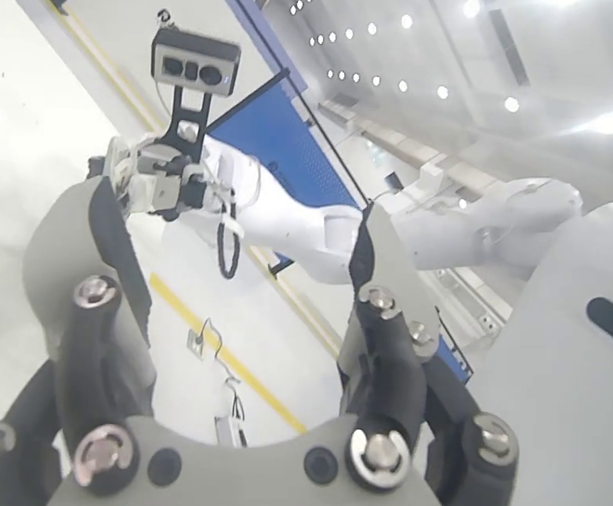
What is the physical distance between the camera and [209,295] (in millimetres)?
2347

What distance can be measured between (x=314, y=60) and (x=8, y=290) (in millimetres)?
7534

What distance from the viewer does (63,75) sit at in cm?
56.3

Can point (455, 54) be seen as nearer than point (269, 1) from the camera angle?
Yes

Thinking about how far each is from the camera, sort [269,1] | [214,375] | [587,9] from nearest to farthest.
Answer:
[214,375]
[587,9]
[269,1]

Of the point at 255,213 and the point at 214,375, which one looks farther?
the point at 214,375

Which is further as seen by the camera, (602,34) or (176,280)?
(602,34)

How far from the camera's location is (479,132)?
5.998m

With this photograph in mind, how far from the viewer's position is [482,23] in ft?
14.965

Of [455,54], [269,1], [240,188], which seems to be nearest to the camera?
[240,188]

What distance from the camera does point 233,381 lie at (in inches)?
77.64

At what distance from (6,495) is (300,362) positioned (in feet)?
10.505

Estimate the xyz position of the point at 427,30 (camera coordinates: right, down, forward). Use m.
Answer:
(1.771, -3.194, 5.295)

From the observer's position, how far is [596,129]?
4.413 m

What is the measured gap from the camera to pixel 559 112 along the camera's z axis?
15.214ft

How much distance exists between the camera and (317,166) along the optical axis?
344.6 cm

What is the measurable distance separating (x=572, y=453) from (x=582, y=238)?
0.676 feet

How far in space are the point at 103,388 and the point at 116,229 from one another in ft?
0.147

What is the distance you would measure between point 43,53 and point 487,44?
5.510 m

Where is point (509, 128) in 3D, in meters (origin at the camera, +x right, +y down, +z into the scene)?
(2.859, -1.757, 5.451)

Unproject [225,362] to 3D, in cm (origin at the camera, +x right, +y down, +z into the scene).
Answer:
(-43.1, 57.8, 202.1)

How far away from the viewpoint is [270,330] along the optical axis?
2955 mm

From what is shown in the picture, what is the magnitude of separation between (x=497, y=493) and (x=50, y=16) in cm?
328.6
